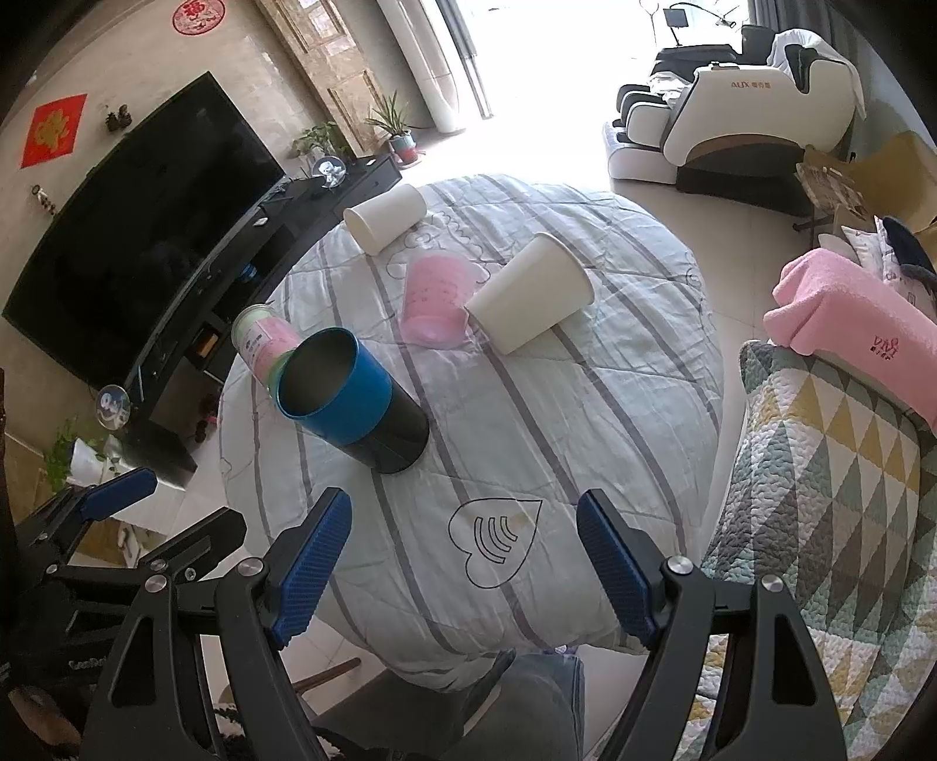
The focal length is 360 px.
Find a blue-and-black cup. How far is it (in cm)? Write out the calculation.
Position in the image: (388, 426)
Opposite edges: (331, 443), (380, 364)
Span in the image = sqrt((380 - 331)^2 + (443 - 364)^2) = 93 px
Physical span: about 5.9 cm
Depth = focal length * physical span / span in the image = 360 * 5.9 / 93 = 22.8 cm
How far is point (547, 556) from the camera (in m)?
0.215
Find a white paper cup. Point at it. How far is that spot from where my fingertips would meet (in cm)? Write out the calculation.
Where the fingertips would meet: pixel (465, 500), depth: about 12.9 cm
White paper cup: pixel (541, 286), depth: about 25.5 cm
Ahead = object depth - fingertip depth = 25.5 - 12.9 = 12.6 cm
Right of the fingertips: about 5.8 cm
Down from the fingertips: about -12.2 cm
Distance = sqrt(ahead^2 + right^2 + down^2) = sqrt(12.6^2 + 5.8^2 + (-12.2)^2) = 18.5 cm
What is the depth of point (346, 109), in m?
1.578
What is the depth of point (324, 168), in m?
1.541
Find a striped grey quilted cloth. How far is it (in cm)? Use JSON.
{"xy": [463, 561], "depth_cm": 22.9}
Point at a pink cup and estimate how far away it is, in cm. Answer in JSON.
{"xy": [440, 281], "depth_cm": 28.5}
